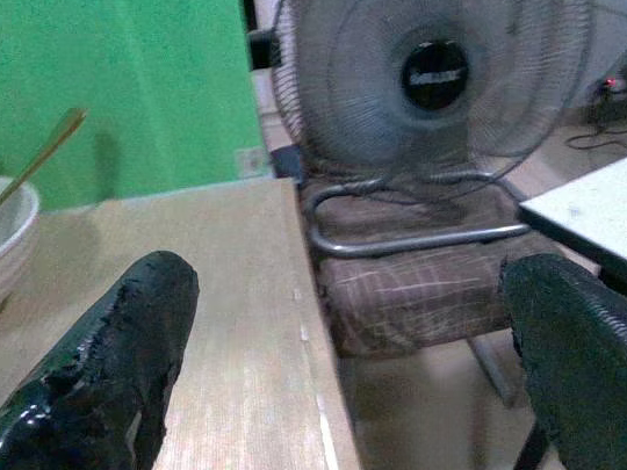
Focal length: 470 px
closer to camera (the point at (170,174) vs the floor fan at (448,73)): The point at (170,174)
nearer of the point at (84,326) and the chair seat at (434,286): The point at (84,326)
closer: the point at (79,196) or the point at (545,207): The point at (545,207)
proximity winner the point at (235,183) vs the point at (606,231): The point at (606,231)
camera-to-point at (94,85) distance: 37.2 centimetres
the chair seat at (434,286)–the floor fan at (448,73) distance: 29.9 centimetres
